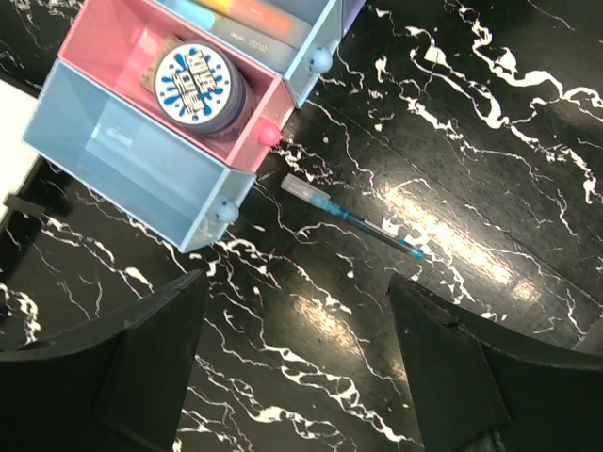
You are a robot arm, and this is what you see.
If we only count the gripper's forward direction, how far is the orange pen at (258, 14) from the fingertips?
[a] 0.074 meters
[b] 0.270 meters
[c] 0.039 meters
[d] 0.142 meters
[b]
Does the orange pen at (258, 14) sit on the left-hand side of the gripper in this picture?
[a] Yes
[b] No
[a]
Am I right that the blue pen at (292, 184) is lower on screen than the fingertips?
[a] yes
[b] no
[b]
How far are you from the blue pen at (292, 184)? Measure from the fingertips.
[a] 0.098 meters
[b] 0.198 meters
[b]
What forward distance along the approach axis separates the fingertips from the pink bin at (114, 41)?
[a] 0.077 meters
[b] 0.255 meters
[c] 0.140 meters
[b]
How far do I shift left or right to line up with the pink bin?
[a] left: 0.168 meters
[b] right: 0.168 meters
[a]
